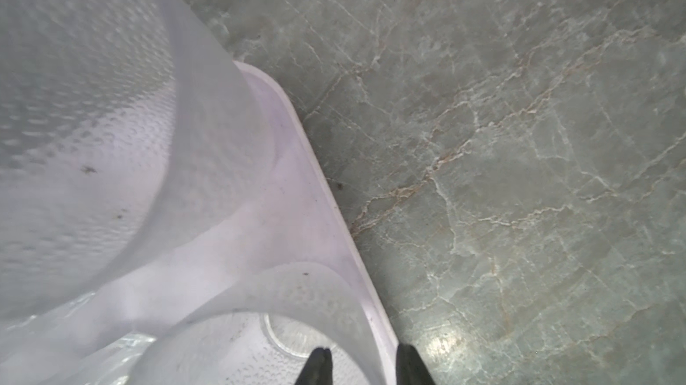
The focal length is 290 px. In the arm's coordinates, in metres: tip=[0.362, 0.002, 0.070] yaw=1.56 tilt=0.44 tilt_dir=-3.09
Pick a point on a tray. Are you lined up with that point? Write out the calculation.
Tray: at (311, 187)
Spot straight below the gripper: (361, 293)
Offset right in the image ≈ -0.026 m
Offset up in the image ≈ 0.052 m
Image right, in the arm's axes = (cos(yaw), sin(yaw)) = (cos(1.56), sin(1.56)) = (0.011, 1.000)
Image up, in the arm's axes = (-sin(yaw), cos(yaw)) = (-1.000, 0.011)
Move = offset right × image right + offset up × image up = -0.026 × (0.011, 1.000) + 0.052 × (-1.000, 0.011) = (-0.052, -0.025) m
Goal = tip + move = (0.362, 0.002) + (-0.052, -0.025) = (0.310, -0.023) m
Distance to move = √((-0.052)² + (-0.025)²) = 0.058 m
Lined up (within 0.02 m)? 0.058 ≥ 0.02, so no
